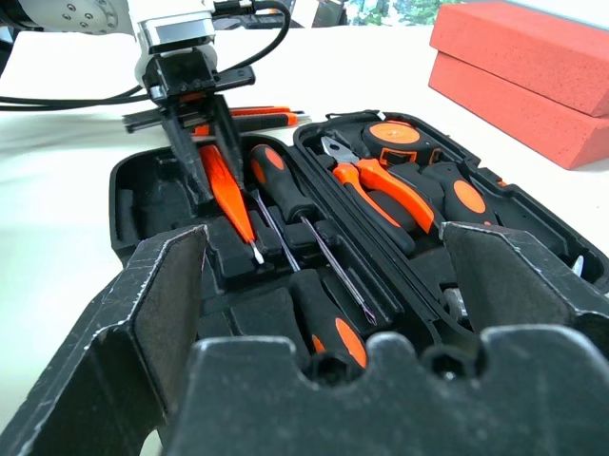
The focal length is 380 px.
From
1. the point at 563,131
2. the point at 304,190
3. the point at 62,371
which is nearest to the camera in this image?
the point at 62,371

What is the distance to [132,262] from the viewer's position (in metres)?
0.070

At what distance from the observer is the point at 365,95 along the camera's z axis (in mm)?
497

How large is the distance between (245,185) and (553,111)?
0.316m

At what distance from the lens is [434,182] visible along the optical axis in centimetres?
29.6

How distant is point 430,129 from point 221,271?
242 millimetres

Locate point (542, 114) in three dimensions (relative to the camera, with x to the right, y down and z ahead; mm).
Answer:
(247, -114, 381)

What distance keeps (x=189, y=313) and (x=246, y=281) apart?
14.8 centimetres

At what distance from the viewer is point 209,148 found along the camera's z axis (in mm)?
303

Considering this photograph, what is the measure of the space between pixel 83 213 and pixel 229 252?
5.03 inches

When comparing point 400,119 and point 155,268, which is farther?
point 400,119

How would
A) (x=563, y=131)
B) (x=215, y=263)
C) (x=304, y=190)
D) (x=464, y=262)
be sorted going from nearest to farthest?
1. (x=464, y=262)
2. (x=215, y=263)
3. (x=304, y=190)
4. (x=563, y=131)

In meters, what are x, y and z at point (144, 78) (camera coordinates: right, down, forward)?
(-0.114, -0.107, 0.270)

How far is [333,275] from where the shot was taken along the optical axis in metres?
0.240

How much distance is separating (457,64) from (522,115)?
0.107m

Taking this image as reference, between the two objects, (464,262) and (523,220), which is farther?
(523,220)

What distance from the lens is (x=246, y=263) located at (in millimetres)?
230

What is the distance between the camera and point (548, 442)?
0.039 m

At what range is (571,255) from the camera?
250 mm

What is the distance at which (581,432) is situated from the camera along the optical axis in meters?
0.039

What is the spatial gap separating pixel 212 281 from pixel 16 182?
7.72 inches

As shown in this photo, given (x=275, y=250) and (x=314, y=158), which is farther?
(x=314, y=158)

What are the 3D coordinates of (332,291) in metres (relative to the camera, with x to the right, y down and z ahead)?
(0.019, 0.040, 0.229)
